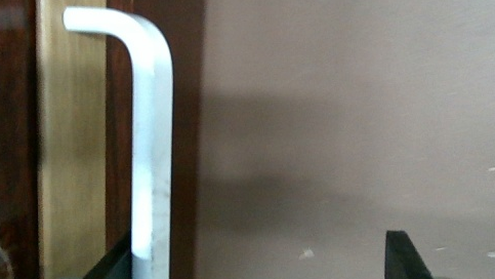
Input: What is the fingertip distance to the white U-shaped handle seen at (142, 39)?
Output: 98mm.
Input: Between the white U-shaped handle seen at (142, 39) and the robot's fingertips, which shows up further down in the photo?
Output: The robot's fingertips.
